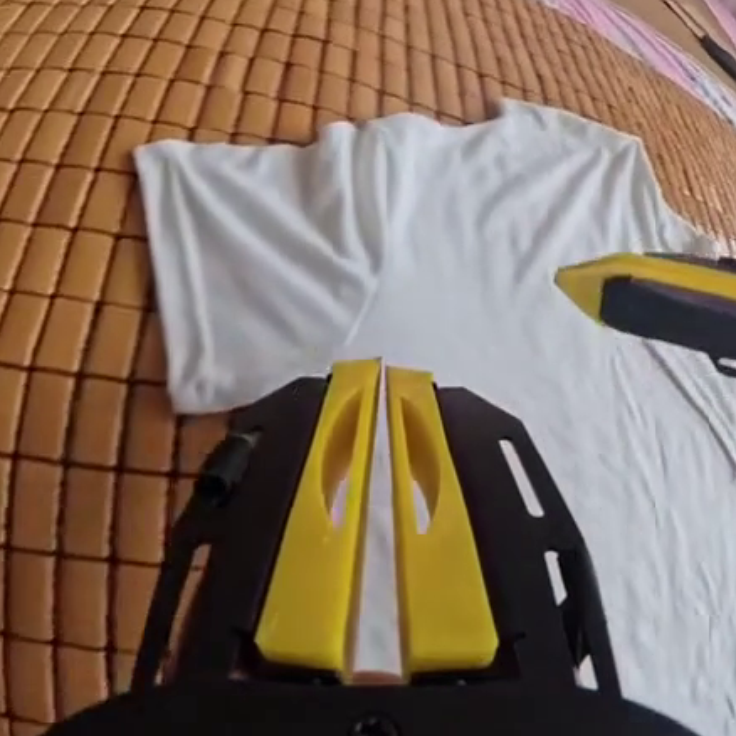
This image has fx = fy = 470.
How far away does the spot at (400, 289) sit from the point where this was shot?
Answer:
roughly 0.252 metres
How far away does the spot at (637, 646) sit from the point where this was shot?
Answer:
roughly 0.234 metres
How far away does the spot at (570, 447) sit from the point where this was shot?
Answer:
roughly 0.258 metres
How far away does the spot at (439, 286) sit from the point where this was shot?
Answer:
roughly 0.263 metres
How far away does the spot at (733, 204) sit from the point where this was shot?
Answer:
roughly 0.464 metres
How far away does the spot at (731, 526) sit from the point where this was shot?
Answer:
roughly 0.291 metres
